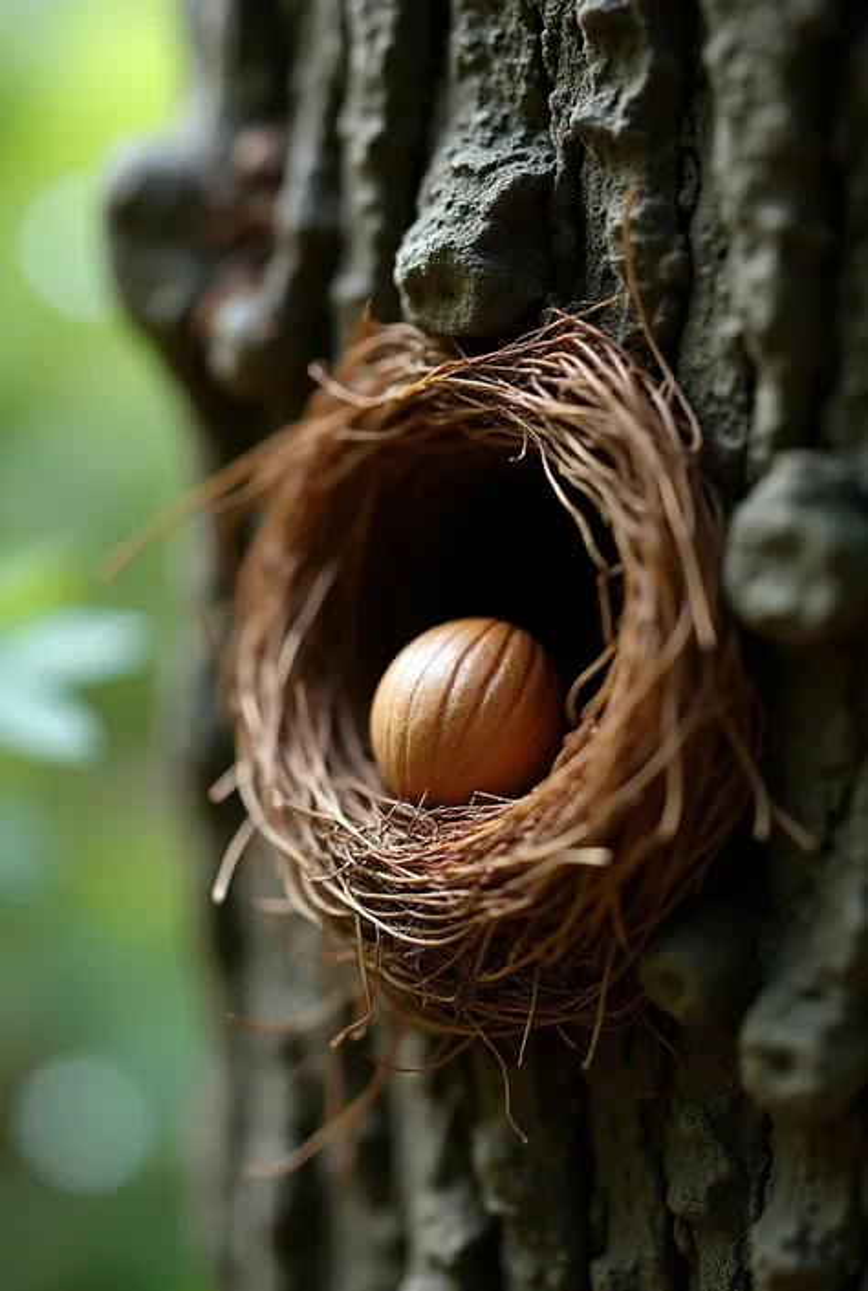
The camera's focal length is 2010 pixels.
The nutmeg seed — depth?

236 millimetres

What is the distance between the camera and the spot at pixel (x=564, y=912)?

218 millimetres

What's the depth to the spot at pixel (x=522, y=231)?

231 millimetres

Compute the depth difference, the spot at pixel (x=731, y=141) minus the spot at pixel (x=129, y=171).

-98 millimetres

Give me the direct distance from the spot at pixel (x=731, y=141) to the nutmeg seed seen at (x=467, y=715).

72 millimetres

